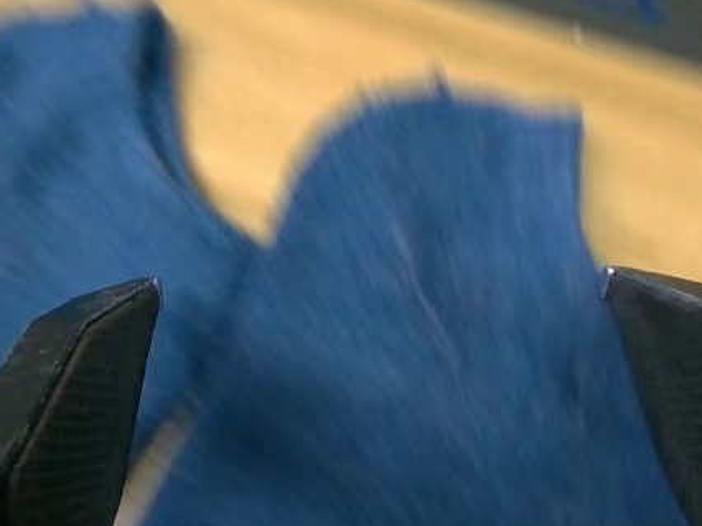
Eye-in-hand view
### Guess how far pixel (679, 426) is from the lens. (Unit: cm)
8.5 cm

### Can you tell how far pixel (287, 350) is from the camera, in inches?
4.6 in

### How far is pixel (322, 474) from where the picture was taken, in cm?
10.9 cm

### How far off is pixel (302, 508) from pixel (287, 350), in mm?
26 mm

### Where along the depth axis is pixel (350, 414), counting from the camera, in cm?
11.1 cm

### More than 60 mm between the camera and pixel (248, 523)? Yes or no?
yes

